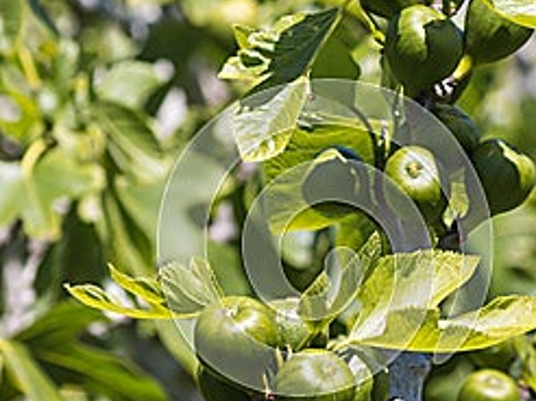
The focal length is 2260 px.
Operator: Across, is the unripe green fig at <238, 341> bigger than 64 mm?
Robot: No.
